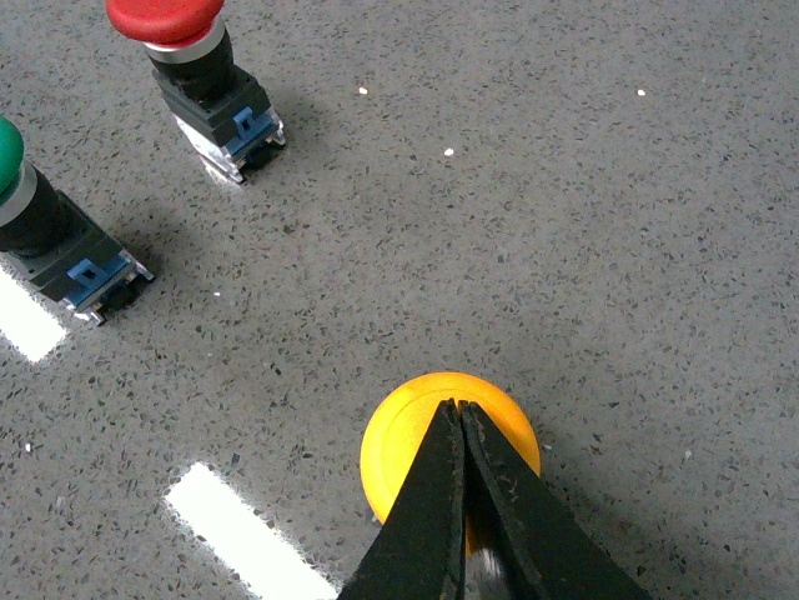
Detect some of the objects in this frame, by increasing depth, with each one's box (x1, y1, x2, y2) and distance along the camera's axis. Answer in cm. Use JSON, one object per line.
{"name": "yellow round button", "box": [361, 372, 541, 522], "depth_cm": 10.6}
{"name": "green push button switch", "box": [0, 116, 24, 195], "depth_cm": 14.1}

